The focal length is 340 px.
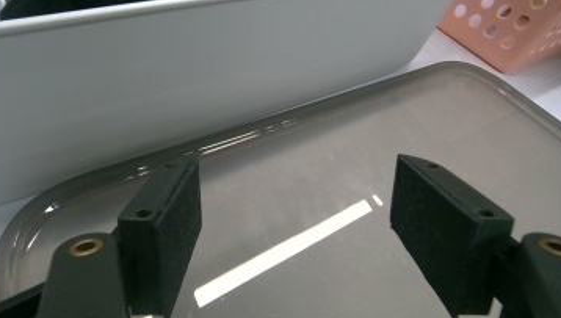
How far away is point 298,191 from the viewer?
16.2 cm

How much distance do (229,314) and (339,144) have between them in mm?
105

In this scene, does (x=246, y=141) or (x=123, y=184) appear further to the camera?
(x=246, y=141)

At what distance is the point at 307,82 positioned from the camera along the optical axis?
18.0cm

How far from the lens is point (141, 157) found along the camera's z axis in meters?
0.15

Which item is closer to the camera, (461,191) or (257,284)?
(461,191)

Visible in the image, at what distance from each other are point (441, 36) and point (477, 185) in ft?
0.53

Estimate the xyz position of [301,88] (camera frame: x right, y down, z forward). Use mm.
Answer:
(11, -37, 181)

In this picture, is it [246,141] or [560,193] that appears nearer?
[246,141]

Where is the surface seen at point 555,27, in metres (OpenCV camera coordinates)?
(0.193, -0.093, 0.249)

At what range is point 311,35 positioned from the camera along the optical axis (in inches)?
5.98

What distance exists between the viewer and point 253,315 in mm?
123

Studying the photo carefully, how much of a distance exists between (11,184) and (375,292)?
0.481 feet

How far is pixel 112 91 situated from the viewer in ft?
0.38

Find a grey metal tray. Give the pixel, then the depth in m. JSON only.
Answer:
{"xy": [401, 129], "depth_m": 0.207}

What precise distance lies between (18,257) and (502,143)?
258 millimetres

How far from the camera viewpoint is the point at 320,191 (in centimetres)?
16.5

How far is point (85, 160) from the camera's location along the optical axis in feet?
0.44
